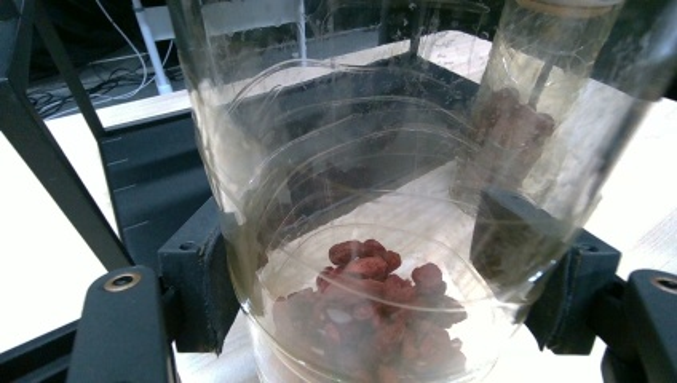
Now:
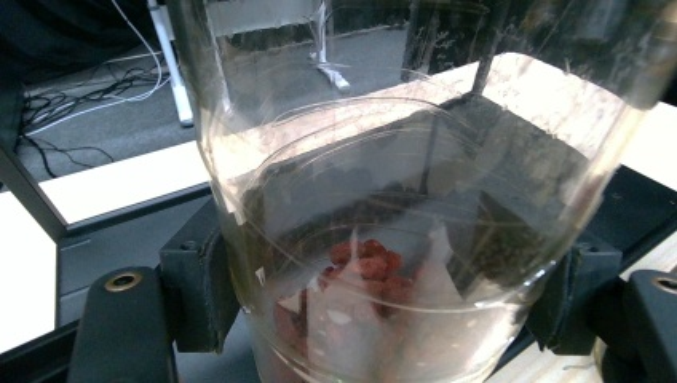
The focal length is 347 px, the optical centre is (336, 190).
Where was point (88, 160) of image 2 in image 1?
hidden
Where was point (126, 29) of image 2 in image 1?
[112, 31]
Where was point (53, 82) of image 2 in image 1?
[38, 83]
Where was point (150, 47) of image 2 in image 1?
[136, 48]
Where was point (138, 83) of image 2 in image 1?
[123, 83]
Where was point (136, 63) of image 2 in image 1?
[121, 63]
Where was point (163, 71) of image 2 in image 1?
[148, 71]
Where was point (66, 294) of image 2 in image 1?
[110, 163]
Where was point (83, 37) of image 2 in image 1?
[69, 39]
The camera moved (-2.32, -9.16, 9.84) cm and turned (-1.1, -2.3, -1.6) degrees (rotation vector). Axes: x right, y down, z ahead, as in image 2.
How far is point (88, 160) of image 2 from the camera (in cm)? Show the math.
Match in image 1: hidden, so can't triangulate
Depth by eye ≈ 136.2 cm
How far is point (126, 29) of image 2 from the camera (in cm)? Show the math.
Match in image 1: (112, 31)
Lens distortion: small
With the camera's turn undone = (112, 31) rotated by (1.1, 2.3, 1.6) degrees = (134, 21)
Shift in x = 134 - 126 = 8 px, too small to triangulate
Depth by eye ≈ 175.8 cm
